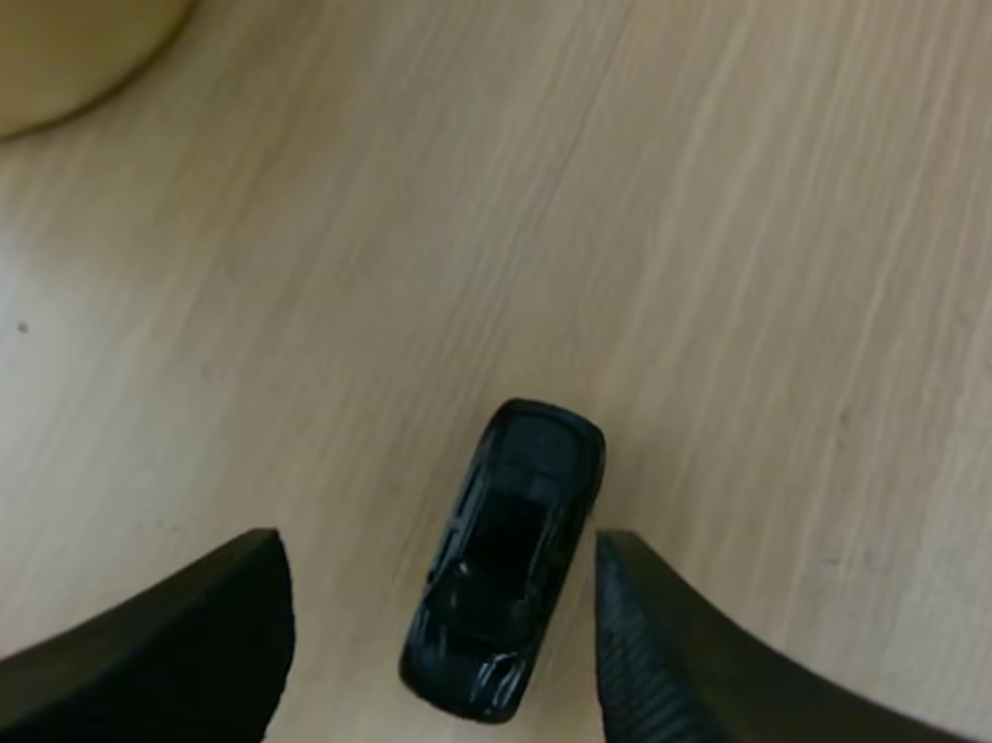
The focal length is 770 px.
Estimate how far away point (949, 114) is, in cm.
19.0
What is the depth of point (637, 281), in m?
0.187
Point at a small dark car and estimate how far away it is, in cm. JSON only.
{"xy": [496, 579], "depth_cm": 15.9}
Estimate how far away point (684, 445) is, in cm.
17.8
